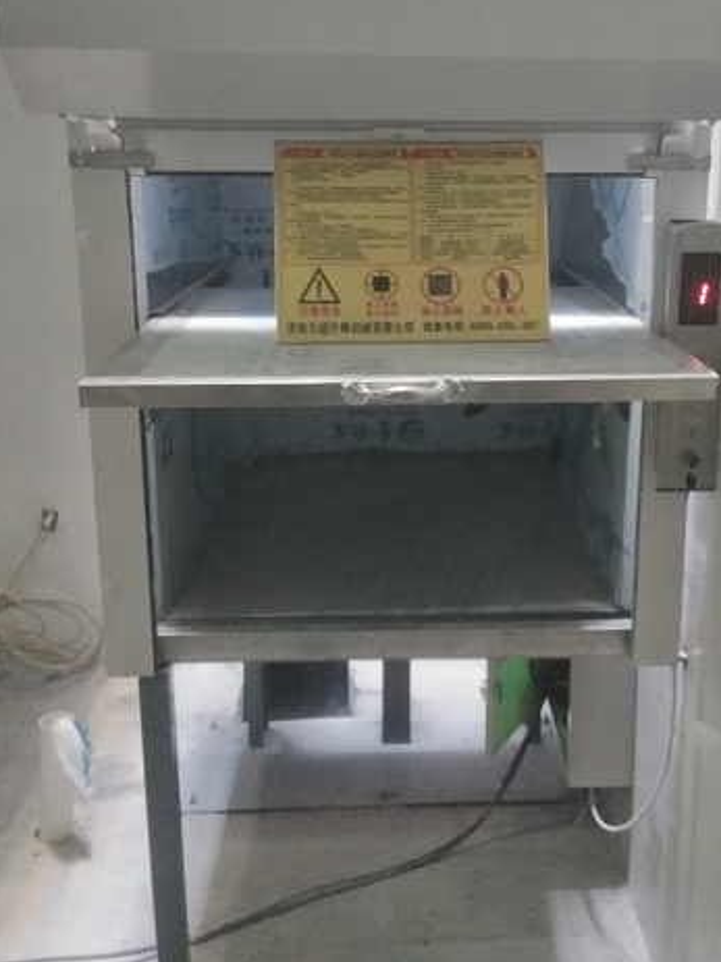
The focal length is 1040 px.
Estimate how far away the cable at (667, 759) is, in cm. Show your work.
Opposite edges: (687, 658), (589, 814)
Real size ≈ 33.7 cm
Size in the image = √((687 − 589)² + (814 − 658)²) = 184 px
Distance = focal length × real size ÷ size in the image = 1040 × 33.7 ÷ 184 = 190.5 cm
